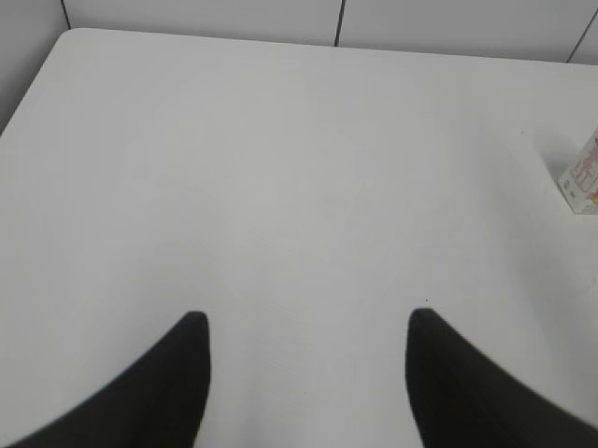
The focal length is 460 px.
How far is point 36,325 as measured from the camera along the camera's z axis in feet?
1.146

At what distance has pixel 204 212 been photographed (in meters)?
0.436

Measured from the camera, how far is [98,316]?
357mm

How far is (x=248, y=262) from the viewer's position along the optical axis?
0.399 metres

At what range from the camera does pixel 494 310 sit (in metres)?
0.380

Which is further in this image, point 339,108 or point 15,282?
point 339,108

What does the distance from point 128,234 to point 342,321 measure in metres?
0.204

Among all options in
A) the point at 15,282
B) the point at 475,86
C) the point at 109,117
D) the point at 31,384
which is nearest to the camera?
the point at 31,384

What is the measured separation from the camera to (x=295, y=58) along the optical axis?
63.9cm

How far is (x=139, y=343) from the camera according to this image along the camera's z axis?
34.5cm

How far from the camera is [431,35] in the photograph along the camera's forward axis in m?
0.681

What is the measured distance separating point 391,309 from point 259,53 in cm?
42.1

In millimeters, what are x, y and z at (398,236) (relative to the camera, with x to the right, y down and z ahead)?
(93, 26, 428)

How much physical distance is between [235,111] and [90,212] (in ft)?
0.677

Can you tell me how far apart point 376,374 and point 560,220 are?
253mm

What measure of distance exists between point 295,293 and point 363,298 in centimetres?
5.7

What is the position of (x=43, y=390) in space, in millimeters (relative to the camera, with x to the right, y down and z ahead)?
(-175, 125, 318)

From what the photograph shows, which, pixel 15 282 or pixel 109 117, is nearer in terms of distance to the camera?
pixel 15 282

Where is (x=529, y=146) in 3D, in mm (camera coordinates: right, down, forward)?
(264, -72, 531)

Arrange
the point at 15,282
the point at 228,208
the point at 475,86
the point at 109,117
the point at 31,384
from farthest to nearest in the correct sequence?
1. the point at 475,86
2. the point at 109,117
3. the point at 228,208
4. the point at 15,282
5. the point at 31,384

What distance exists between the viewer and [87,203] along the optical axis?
43.5cm

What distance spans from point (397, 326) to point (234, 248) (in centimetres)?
15.3
